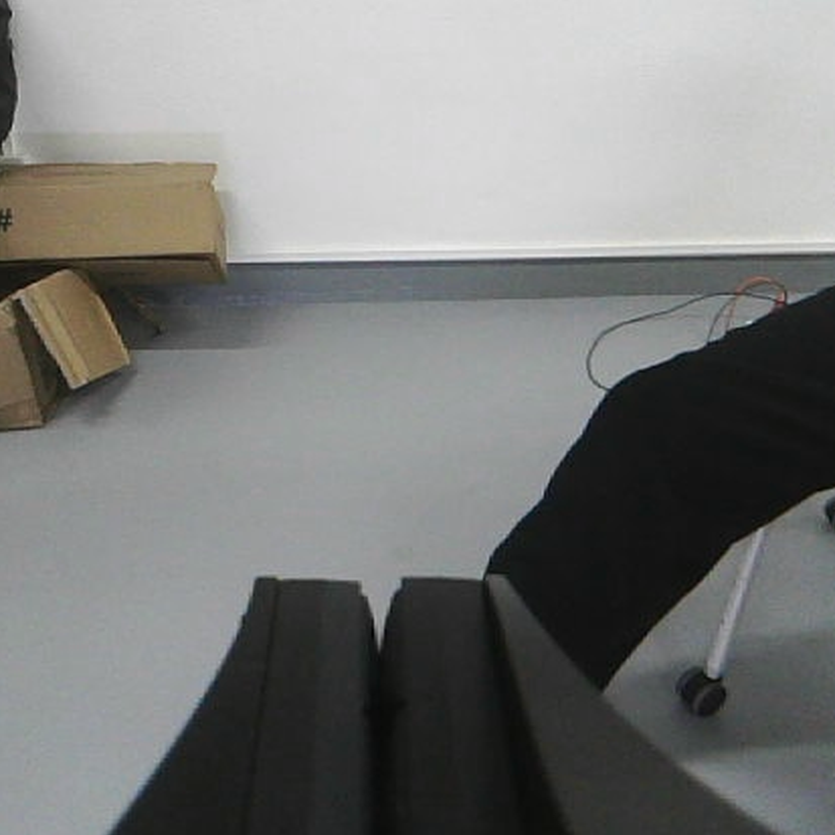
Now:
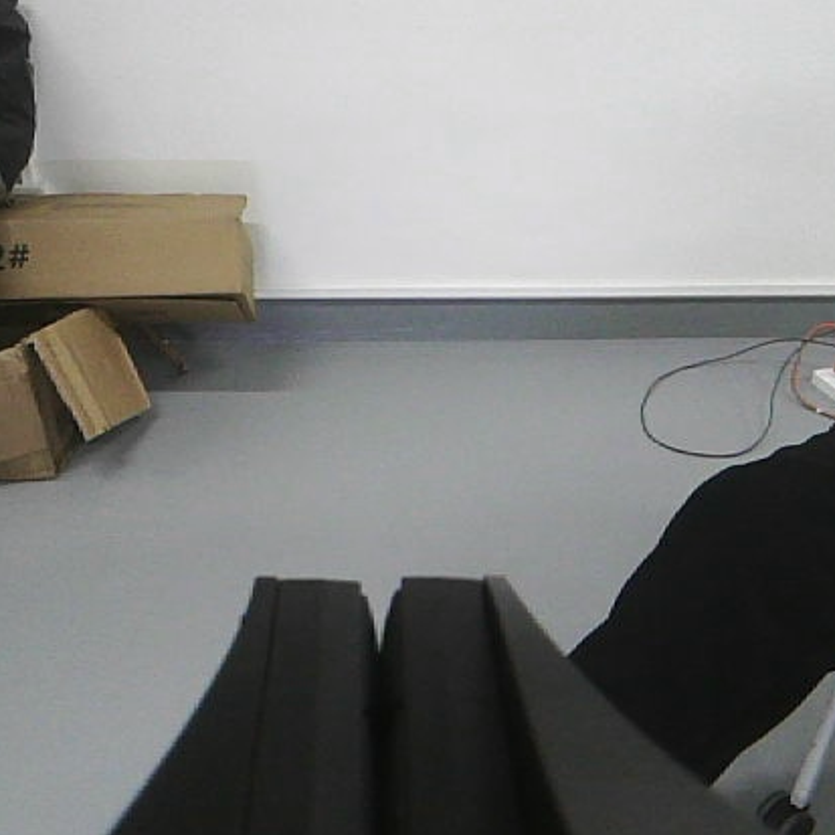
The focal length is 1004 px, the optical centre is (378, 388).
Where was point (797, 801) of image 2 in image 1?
[710, 673]
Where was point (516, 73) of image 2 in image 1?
[467, 46]
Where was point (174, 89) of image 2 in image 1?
[147, 64]
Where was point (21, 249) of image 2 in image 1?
[5, 214]
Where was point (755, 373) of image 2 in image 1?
[690, 324]
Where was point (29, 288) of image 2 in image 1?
[13, 250]
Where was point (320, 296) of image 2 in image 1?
[288, 260]
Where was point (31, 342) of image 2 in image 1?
[17, 298]
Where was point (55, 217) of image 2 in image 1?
[36, 184]
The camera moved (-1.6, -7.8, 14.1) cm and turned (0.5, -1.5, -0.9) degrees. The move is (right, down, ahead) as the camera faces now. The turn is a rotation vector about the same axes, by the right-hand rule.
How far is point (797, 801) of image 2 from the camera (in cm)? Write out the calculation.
Same point in image 1: (710, 673)
Lens distortion: small
Without the rotation = (710, 673) rotated by (-0.5, 1.5, 0.9) degrees = (736, 691)
Disparity in y = 691 − 801 = -110 px
Pixels from centre = 691 − 388 = 303 px
Depth = (focal length × move down − pixels from centre × move ahead) ÷ disparity = (1004 × (-7.8) − 303 × 14.1) ÷ (-110) = (-7831.2 − 4272.3) ÷ (-110) = -12103.5 ÷ (-110) = 110.0 cm
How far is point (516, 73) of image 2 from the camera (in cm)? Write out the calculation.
Same point in image 1: (467, 46)
Lens distortion: small
Without the rotation = (467, 46) rotated by (-0.5, 1.5, 0.9) degrees = (499, 56)
Disparity in x = 499 − 516 = -17 px
Pixels from centre = 499 − 378 = 121 px
Depth = (focal length × move right − pixels from centre × move ahead) ÷ disparity = (1004 × (-1.6) − 121 × 14.1) ÷ (-17) = (-1606.4 − 1706.1) ÷ (-17) = -3312.5 ÷ (-17) = 194.9 cm
